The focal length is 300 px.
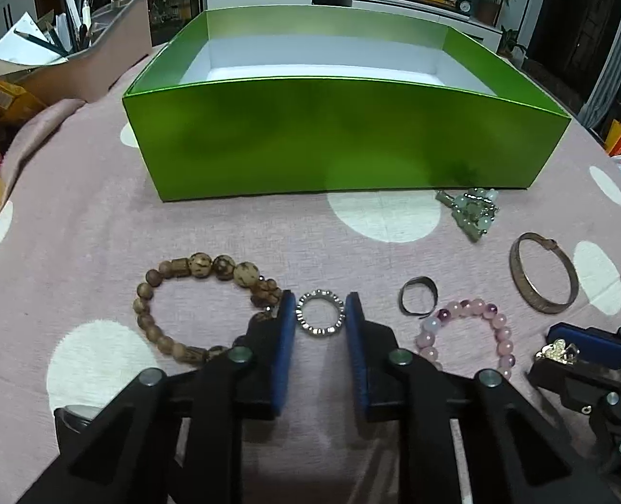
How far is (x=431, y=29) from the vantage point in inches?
9.57

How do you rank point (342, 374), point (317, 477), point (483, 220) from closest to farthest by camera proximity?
1. point (317, 477)
2. point (342, 374)
3. point (483, 220)

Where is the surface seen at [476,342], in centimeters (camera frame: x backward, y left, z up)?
(-12.5, -8.2, -4.7)

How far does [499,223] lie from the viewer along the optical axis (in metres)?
0.17

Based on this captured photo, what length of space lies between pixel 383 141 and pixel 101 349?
0.18m

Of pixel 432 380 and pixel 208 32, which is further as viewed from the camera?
pixel 208 32

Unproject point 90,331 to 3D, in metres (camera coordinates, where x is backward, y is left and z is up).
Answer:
(-0.115, 0.111, -0.043)

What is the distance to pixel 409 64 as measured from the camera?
0.929ft

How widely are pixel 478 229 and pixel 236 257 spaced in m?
0.14

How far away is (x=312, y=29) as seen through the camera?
24.2 centimetres

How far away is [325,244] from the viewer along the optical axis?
15.3 cm

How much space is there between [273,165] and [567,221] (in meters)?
0.23

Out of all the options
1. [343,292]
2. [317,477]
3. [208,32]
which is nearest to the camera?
[317,477]

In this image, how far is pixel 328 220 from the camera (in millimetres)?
162

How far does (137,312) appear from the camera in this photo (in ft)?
0.39

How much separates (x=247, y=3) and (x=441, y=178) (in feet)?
5.57

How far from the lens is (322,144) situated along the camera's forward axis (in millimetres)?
142

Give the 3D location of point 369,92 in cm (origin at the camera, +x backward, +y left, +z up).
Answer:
(-11.8, -2.6, 7.1)

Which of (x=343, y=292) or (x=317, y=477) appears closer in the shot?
(x=317, y=477)

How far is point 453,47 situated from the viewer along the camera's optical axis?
0.796ft

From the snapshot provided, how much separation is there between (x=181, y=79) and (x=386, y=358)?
22.2 centimetres

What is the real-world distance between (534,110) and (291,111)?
0.15m
